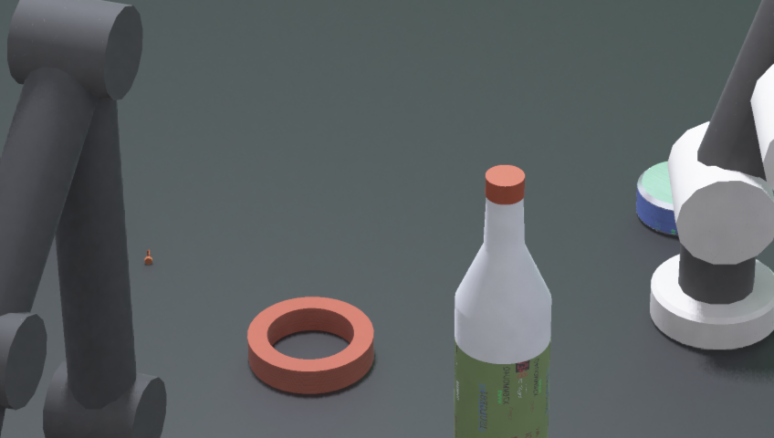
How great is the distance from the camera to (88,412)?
2.184m

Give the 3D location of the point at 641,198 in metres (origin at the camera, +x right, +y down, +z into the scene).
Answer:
(0.236, -0.019, 2.635)

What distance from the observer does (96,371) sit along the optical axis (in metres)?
2.162

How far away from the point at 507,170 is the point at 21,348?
1.352 ft

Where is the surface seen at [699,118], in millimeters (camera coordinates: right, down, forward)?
(308, -99, 2802)

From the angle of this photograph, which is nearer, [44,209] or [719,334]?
[44,209]

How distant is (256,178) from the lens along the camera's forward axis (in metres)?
2.719

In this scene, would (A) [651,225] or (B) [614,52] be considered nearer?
(A) [651,225]

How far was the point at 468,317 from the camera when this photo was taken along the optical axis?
2209 millimetres

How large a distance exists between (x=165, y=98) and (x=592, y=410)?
25.59 inches

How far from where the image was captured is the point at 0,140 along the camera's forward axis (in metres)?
2.780

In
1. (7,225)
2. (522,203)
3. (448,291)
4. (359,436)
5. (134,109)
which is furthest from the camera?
(134,109)

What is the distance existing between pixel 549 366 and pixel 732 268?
10.86 inches

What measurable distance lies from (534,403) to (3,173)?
492mm

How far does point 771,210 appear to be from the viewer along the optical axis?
2408 mm

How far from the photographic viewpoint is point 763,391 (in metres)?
2.433

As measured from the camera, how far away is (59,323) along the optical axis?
2526 millimetres
